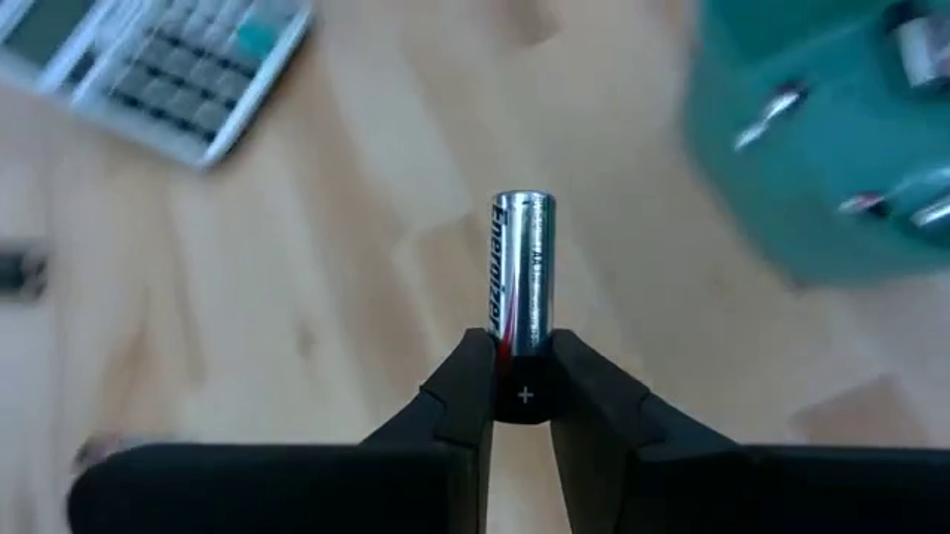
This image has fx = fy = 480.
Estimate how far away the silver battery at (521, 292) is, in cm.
9.4
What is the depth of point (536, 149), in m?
0.259
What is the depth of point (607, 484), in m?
0.067
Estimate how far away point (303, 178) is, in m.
0.271
